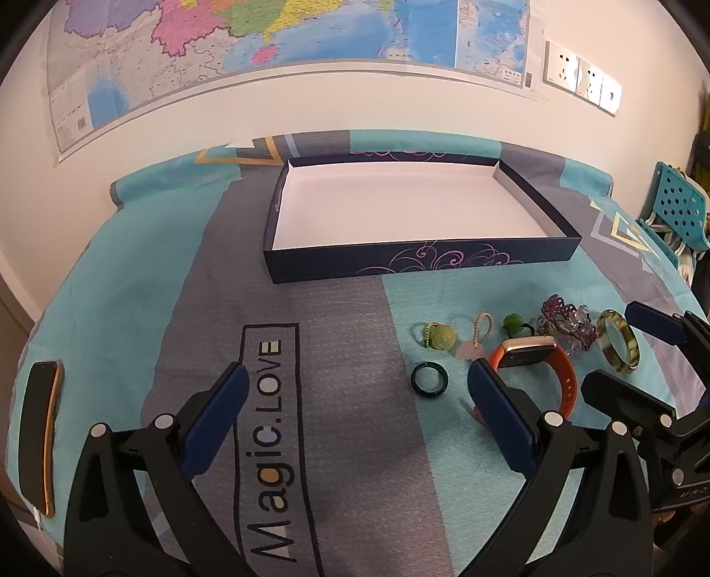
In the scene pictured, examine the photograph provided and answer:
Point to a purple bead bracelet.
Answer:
(565, 319)

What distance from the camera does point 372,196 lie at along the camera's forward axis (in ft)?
0.940

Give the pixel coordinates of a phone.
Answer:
[40, 434]

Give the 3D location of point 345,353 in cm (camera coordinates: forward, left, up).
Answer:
(16.2, 0.7, -4.1)

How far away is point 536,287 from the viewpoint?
0.199 metres

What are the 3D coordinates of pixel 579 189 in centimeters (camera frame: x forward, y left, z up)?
(41.2, -47.9, 20.7)

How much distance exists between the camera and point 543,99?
31.2 centimetres

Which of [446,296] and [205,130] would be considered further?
[205,130]

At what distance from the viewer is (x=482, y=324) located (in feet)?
0.575

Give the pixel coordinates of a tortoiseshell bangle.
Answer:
[619,345]

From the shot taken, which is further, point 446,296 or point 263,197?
point 263,197

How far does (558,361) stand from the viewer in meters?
0.136

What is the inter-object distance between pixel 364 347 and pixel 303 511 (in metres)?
0.103

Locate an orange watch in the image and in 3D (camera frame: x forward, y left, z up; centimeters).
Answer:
[537, 365], at (15.0, -12.2, -5.4)

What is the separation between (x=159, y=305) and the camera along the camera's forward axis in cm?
18.3

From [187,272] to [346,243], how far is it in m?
0.146

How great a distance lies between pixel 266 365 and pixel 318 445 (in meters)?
0.058

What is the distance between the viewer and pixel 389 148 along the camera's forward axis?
0.364 meters

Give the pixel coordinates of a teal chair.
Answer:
[678, 208]

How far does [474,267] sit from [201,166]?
39.7 cm

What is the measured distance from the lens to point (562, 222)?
228mm

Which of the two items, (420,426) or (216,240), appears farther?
(216,240)

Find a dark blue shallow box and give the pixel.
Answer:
(417, 260)
